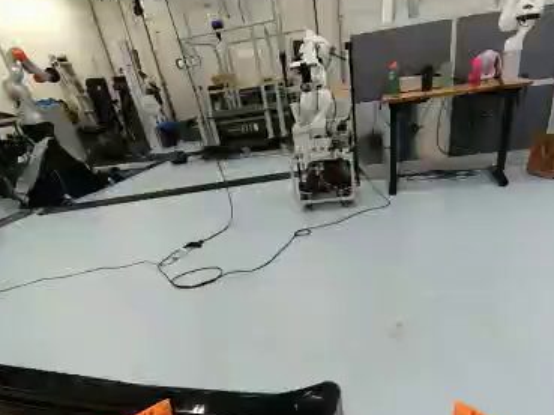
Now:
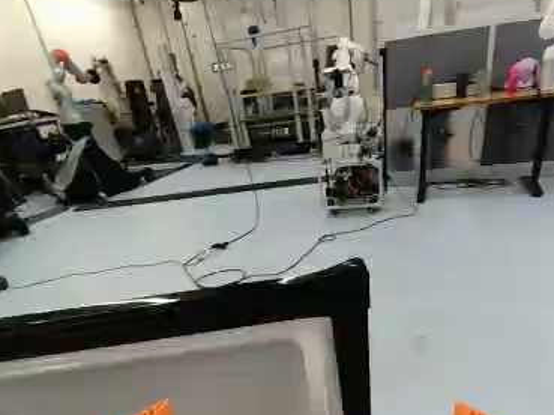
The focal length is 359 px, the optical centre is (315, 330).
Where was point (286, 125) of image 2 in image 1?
[255, 121]
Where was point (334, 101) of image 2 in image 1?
[302, 95]
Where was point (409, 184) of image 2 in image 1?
[380, 176]
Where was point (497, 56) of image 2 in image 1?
[460, 48]
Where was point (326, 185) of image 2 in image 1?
[299, 180]
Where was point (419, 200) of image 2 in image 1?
[391, 192]
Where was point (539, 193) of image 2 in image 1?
[505, 182]
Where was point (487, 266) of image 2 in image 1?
[458, 254]
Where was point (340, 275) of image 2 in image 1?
moved
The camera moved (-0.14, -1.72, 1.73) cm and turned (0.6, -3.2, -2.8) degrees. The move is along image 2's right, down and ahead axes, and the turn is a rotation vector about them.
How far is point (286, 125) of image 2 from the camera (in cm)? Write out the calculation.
Match in image 1: (255, 121)
Lens distortion: small
Corrected for the turn = (255, 121) rotated by (-0.6, 3.2, 2.8) degrees = (286, 125)
Disparity in x = 286 - 286 = 0 px, too small to triangulate
Depth ≈ 579.9 cm
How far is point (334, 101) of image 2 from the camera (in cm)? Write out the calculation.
Match in image 1: (302, 95)
Lens distortion: small
Corrected for the turn = (302, 95) rotated by (-0.6, 3.2, 2.8) degrees = (333, 100)
Disparity in x = 333 - 334 = -1 px, too small to triangulate
Depth ≈ 255.8 cm
